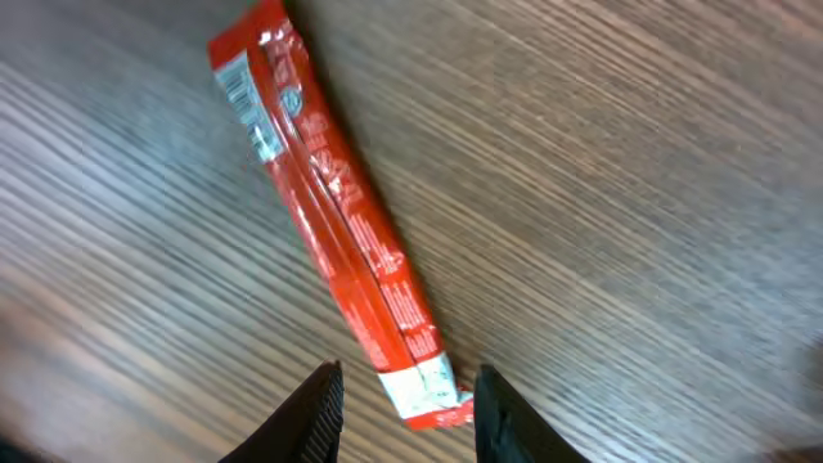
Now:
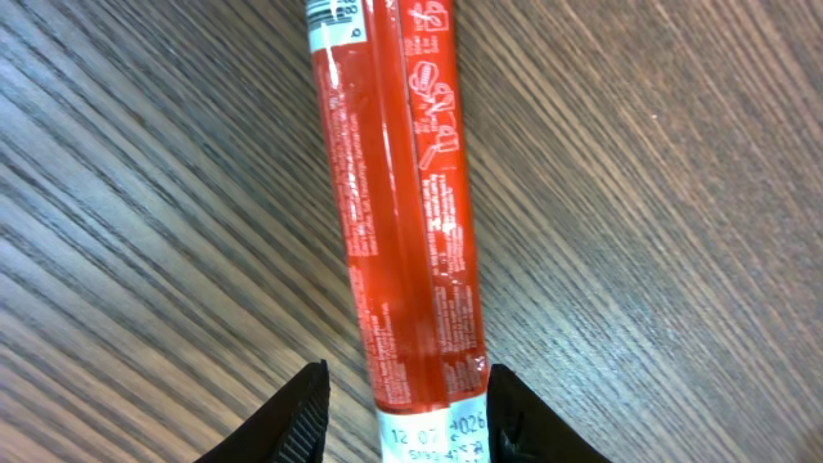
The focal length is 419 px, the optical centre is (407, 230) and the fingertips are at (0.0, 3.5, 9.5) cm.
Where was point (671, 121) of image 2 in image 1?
[556, 116]
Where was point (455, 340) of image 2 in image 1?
[408, 320]
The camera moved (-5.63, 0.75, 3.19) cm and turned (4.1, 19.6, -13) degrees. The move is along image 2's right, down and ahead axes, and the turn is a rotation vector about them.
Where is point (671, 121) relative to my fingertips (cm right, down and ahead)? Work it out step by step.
Match in image 1: (556, 116)
Lens distortion: small
Without the rotation = (556, 116) rotated by (-4.1, -19.6, 13) degrees = (423, 172)
Shift in x = 423 − 671 = -248 px
Pixels from centre = 423 − 407 = 16 px
Depth = (focal length × move right − pixels from centre × move ahead) / shift = (419 × (-5.63) − 16 × 3.19) / (-248) = (-2358.97 − 51.04) / (-248) = -2410.01 / (-248) = 9.7 cm
Right of the camera = (x − centre x) × depth / focal length = (671 − 407) × 9.7 / 419 = 6.1 cm
Down from the camera = (y − centre y) × depth / focal length = (121 − 230) × 9.7 / 419 = -2.5 cm
From the fingertips = (right, down, depth) − fingertips = (6.1, -2.5, 9.7) − (0.0, 3.5, 9.5) = (6.1, -6.0, 0.2) cm
Is that point where the fingertips would close? no
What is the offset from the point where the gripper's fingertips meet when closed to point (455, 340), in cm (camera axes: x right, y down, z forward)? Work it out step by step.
Match in image 1: (408, 320)
Lens distortion: small
Without the rotation = (408, 320) rotated by (-4.1, -19.6, 13) degrees = (232, 340)
Shift in x = 232 − 455 = -223 px
Pixels from centre = 232 − 407 = -175 px
Depth = (focal length × move right − pixels from centre × move ahead) / shift = (419 × (-5.63) − (-175) × 3.19) / (-223) = (-2358.97 − (-558.25)) / (-223) = -1800.72 / (-223) = 8.1 cm
Right of the camera = (x − centre x) × depth / focal length = (455 − 407) × 8.1 / 419 = 0.9 cm
Down from the camera = (y − centre y) × depth / focal length = (340 − 230) × 8.1 / 419 = 2.1 cm
From the fingertips = (right, down, depth) − fingertips = (0.9, 2.1, 8.1) − (0.0, 3.5, 9.5) = (0.9, -1.4, -1.4) cm
Is that point where the fingertips would close? no
